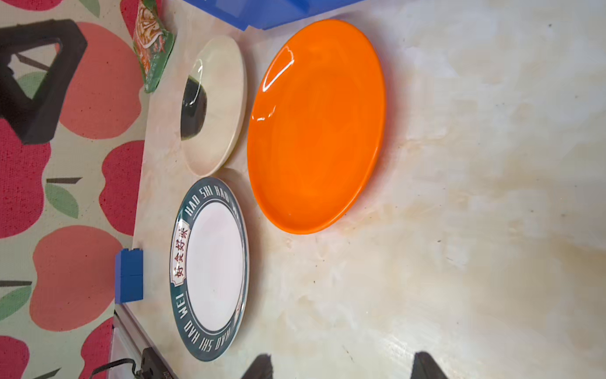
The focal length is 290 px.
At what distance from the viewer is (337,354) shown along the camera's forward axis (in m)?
0.205

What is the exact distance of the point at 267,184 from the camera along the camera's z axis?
264mm

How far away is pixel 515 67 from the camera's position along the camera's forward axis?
137 millimetres

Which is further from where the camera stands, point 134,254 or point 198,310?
point 134,254

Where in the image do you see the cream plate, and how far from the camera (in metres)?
[225,87], 0.359 metres

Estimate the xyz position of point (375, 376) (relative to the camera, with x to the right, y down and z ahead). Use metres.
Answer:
(0.048, 0.113, 0.180)

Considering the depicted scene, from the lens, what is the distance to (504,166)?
0.136 m

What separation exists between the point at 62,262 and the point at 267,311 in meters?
0.513

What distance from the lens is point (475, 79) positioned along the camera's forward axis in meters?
0.152

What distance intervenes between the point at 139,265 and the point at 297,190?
0.413 m

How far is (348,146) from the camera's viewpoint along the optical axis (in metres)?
0.209

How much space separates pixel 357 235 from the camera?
0.663ft

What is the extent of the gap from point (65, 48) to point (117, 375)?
1.953ft

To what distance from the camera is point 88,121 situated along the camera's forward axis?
1.953ft

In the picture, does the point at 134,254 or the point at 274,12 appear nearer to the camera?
the point at 274,12

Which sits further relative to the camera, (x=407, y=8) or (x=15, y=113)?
(x=15, y=113)

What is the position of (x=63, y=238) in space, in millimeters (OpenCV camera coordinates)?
(-424, 86, 589)

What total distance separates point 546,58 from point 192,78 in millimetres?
381
